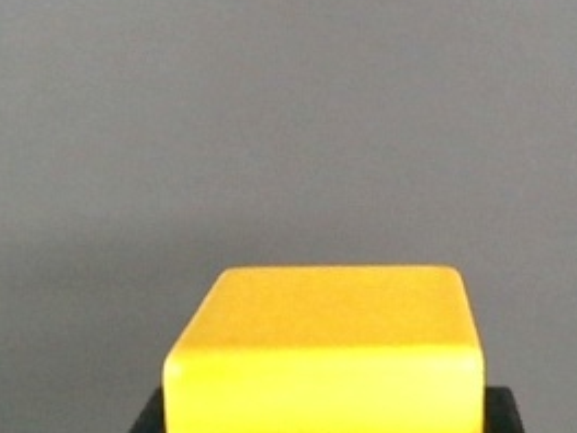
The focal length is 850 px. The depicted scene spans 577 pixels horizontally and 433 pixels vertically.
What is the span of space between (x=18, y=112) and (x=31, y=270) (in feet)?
0.35

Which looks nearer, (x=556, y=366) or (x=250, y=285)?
(x=250, y=285)

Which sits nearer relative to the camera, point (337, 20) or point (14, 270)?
point (337, 20)

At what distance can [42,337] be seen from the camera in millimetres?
610

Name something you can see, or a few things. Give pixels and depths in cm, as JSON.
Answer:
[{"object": "block", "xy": [322, 427], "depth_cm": 13.0}]

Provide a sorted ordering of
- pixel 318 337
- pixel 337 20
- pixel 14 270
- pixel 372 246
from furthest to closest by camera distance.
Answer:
pixel 14 270, pixel 372 246, pixel 337 20, pixel 318 337

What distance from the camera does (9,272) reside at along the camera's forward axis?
23.61 inches

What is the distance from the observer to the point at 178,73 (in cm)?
54.4

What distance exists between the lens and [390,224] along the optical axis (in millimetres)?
552

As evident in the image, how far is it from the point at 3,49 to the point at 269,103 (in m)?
0.18

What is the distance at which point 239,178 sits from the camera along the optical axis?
1.830 feet

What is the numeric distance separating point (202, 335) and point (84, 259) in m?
0.47

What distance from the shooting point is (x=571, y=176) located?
1.727 feet

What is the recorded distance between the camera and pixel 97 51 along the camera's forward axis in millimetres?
547

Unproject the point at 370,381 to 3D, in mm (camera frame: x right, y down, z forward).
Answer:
(12, 24, 128)

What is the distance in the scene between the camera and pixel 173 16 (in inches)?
21.01

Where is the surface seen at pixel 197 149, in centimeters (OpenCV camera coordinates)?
(-5.8, -4.4, 55.6)

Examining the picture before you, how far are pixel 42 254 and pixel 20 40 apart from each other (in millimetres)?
144
